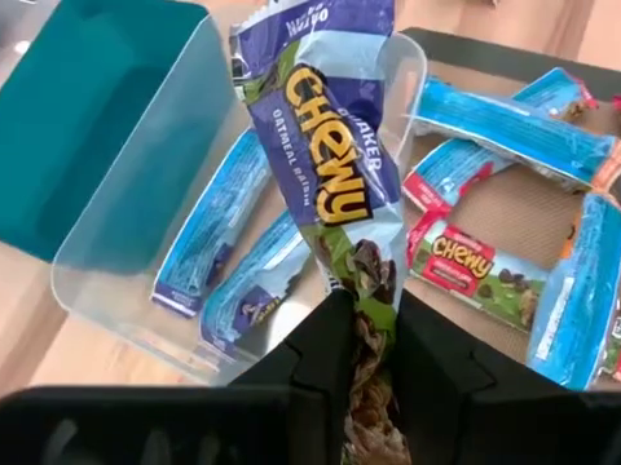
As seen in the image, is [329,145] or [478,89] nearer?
[329,145]

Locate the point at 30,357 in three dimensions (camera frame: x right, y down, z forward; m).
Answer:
(-0.192, 0.086, 0.295)

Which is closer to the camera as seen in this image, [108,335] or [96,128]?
[108,335]

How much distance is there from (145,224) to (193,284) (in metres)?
0.05

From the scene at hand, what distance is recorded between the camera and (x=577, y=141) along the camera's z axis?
0.23 meters

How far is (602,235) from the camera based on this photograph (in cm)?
21.2

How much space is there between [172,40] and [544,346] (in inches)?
12.46

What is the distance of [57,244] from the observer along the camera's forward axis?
0.32 meters

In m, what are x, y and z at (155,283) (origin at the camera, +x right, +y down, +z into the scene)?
(-0.097, 0.032, 0.268)

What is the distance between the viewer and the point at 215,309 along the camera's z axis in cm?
24.6

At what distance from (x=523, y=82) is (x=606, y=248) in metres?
0.14

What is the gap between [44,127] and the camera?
320 millimetres

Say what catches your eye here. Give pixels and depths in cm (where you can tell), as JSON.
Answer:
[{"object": "purple Chewy bar", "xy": [327, 155], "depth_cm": 9.0}, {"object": "clear tub", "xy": [111, 246]}]

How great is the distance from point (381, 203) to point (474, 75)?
0.26 metres

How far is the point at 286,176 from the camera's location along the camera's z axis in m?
0.10

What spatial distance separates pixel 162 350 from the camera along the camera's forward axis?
0.901ft

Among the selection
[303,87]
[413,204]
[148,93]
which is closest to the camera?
[303,87]

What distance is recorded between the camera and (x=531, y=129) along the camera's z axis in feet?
0.78
